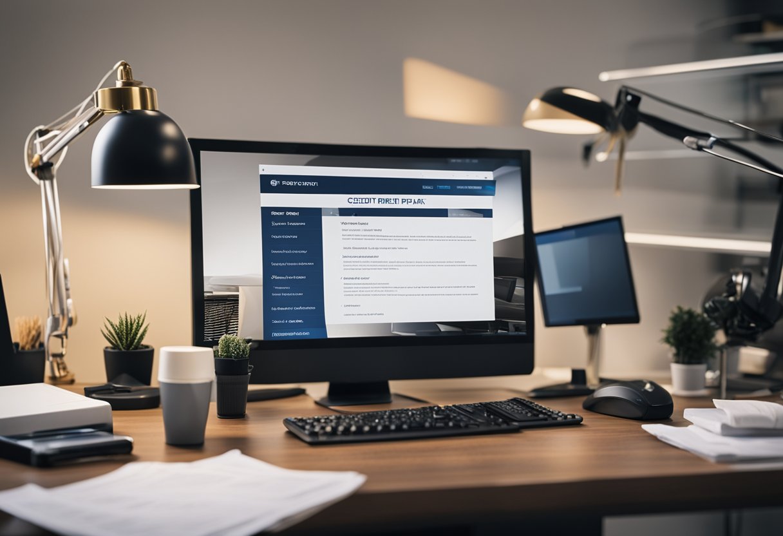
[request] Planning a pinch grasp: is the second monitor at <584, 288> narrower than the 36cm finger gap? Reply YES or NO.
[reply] YES
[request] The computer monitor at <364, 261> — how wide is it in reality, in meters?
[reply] 0.559m
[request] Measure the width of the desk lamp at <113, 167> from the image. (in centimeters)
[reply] 25.2cm
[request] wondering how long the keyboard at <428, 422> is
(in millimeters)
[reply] 426mm
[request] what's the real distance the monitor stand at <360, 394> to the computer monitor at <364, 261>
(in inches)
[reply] 8.9in
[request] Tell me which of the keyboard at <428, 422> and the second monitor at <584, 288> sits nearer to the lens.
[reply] the keyboard
